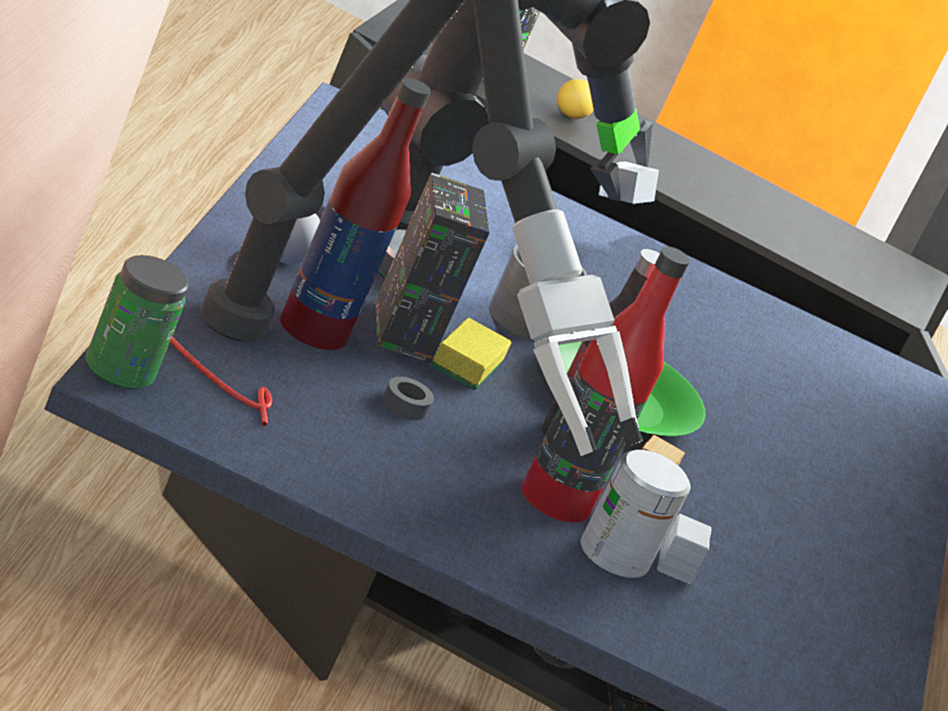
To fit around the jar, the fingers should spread 7 centimetres.
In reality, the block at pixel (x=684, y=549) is 4 centimetres wide.
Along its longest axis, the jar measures 13 centimetres.
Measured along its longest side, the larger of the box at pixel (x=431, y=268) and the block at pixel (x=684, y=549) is the box.
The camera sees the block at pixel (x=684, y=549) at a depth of 272 centimetres.
